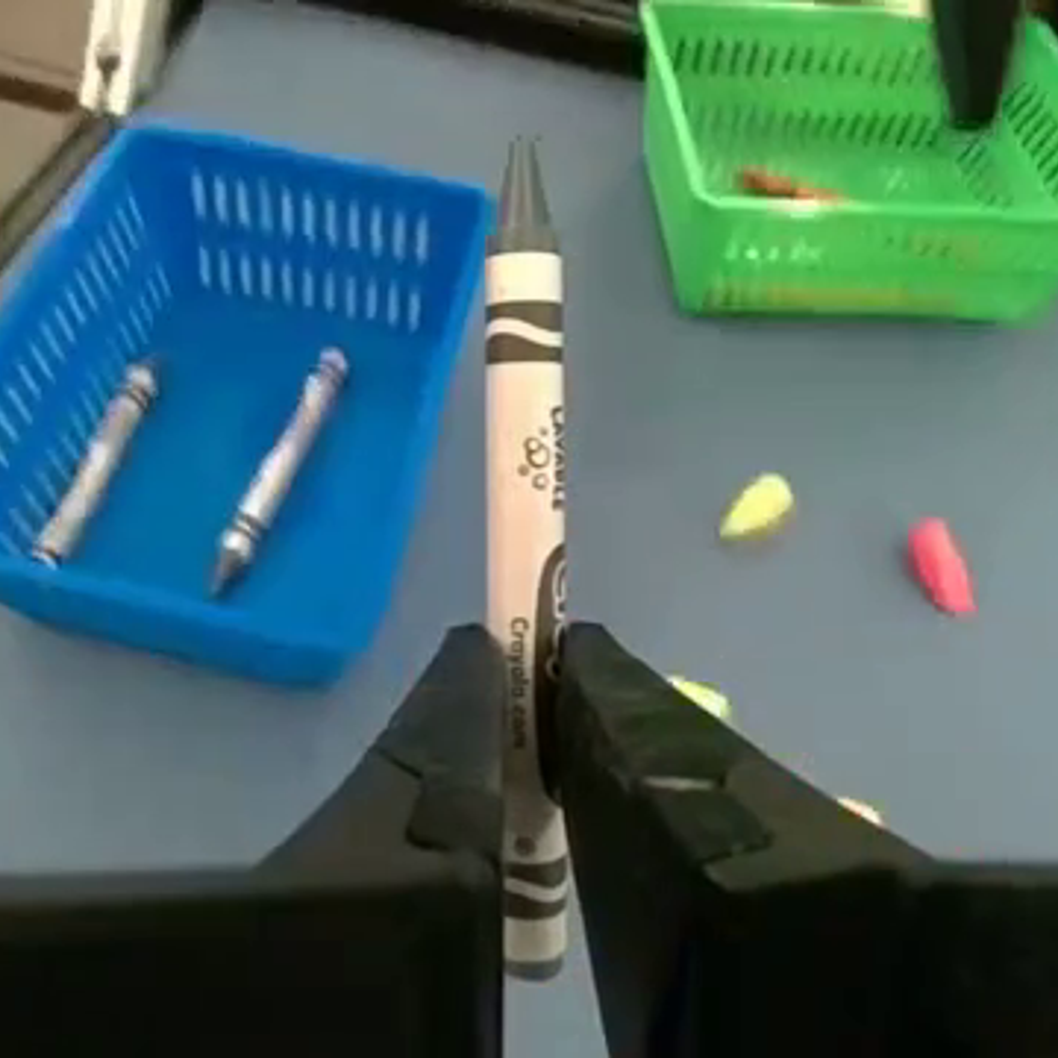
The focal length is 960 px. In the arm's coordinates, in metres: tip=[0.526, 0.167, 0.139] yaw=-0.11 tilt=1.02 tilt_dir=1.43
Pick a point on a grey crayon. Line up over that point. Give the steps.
Grey crayon: at (521, 486)
Where the gripper would land: (458, 972)
Offset right in the image ≈ -0.004 m
Offset up in the image ≈ 0.014 m
Image right, in the arm's axes = (cos(yaw), sin(yaw)) = (cos(-0.11), sin(-0.11)) = (0.994, -0.110)
Image up, in the arm's axes = (-sin(yaw), cos(yaw)) = (0.110, 0.994)
Move = offset right * image right + offset up * image up = -0.004 * (0.994, -0.110) + 0.014 * (0.110, 0.994) = (-0.002, 0.014) m
Goal = tip + move = (0.526, 0.167) + (-0.002, 0.014) = (0.524, 0.181) m
Distance to move = sqrt((-0.002)^2 + 0.014^2) = 0.014 m
Lined up already (within 0.02 m)? 0.014 < 0.02, so yes
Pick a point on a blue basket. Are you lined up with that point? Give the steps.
Blue basket: at (174, 398)
Where the gripper would land: (458, 972)
Offset right in the image ≈ -0.087 m
Offset up in the image ≈ 0.159 m
Image right, in the arm's axes = (cos(yaw), sin(yaw)) = (cos(-0.11), sin(-0.11)) = (0.994, -0.110)
Image up, in the arm's axes = (-sin(yaw), cos(yaw)) = (0.110, 0.994)
Move = offset right * image right + offset up * image up = -0.087 * (0.994, -0.110) + 0.159 * (0.110, 0.994) = (-0.069, 0.168) m
Goal = tip + move = (0.526, 0.167) + (-0.069, 0.168) = (0.457, 0.335) m
Distance to move = sqrt((-0.069)^2 + 0.168^2) = 0.182 m
Lined up (within 0.02 m)? 0.182 >= 0.02, so no
